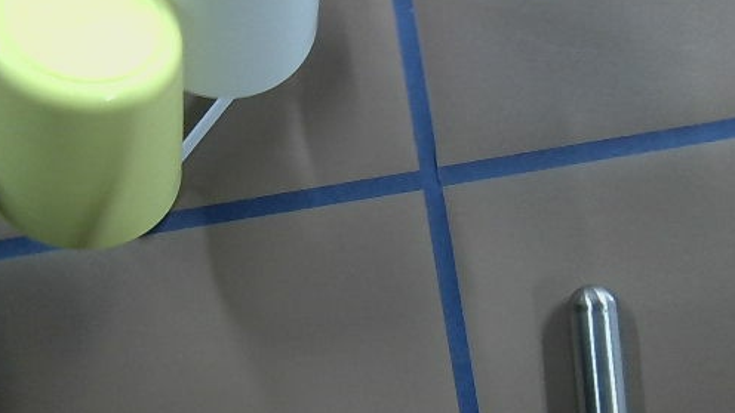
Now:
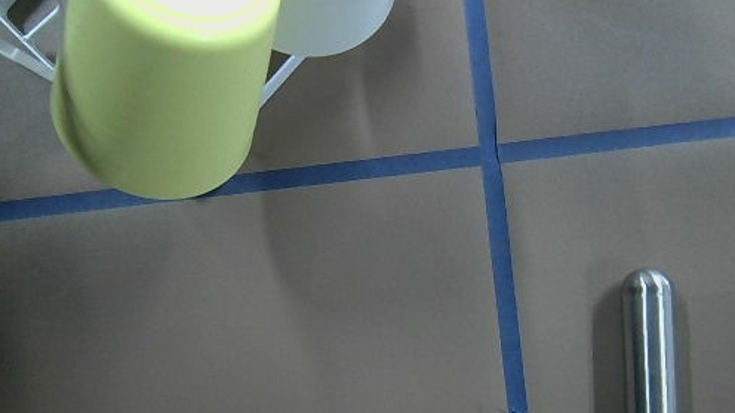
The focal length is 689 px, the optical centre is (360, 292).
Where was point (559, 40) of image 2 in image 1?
[494, 61]
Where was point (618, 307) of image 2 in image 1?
[566, 325]
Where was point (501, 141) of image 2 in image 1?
[441, 164]
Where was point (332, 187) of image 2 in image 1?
[275, 218]
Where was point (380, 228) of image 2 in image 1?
[325, 257]
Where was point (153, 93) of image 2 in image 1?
[60, 155]
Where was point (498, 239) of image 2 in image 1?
[444, 262]
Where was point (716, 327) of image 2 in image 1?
[665, 339]
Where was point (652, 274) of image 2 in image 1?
[597, 291]
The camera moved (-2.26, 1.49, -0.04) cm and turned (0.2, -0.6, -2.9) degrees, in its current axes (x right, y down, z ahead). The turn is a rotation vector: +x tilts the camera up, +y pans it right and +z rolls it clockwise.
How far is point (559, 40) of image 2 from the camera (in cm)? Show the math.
Match in image 1: (494, 61)
Lens distortion: small
With the camera's turn undone = (494, 61) rotated by (-0.2, 0.6, 2.9) degrees = (513, 70)
Shift in x = 513 - 559 = -46 px
Pixels from centre = 513 - 360 = 153 px
Depth = (focal length · move right - pixels from centre · move ahead) / shift = (689 · (-2.26) - 153 · (-0.04)) / (-46) = (-1557.14 - (-6.12)) / (-46) = -1551.02 / (-46) = 33.7 cm
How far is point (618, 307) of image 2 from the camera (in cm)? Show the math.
Match in image 1: (566, 325)
Lens distortion: small
With the camera's turn undone = (566, 325) rotated by (-0.2, 0.6, 2.9) degrees = (572, 338)
Shift in x = 572 - 618 = -46 px
Pixels from centre = 572 - 360 = 212 px
Depth = (focal length · move right - pixels from centre · move ahead) / shift = (689 · (-2.26) - 212 · (-0.04)) / (-46) = (-1557.14 - (-8.48)) / (-46) = -1548.66 / (-46) = 33.7 cm
